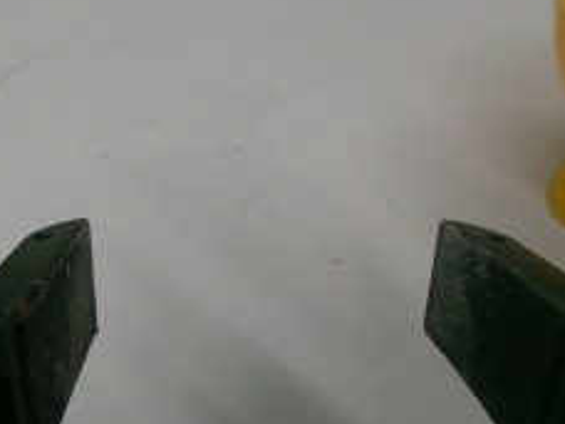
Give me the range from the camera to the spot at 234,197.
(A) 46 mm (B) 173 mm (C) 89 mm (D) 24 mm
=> (B) 173 mm
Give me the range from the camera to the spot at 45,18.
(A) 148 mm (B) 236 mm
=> (B) 236 mm
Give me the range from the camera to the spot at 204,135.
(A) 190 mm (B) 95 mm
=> (A) 190 mm
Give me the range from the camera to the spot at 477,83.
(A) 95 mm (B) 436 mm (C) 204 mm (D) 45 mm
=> (C) 204 mm
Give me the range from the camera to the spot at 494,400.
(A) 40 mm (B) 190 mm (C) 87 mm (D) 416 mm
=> (C) 87 mm
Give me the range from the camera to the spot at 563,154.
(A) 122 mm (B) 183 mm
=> (B) 183 mm
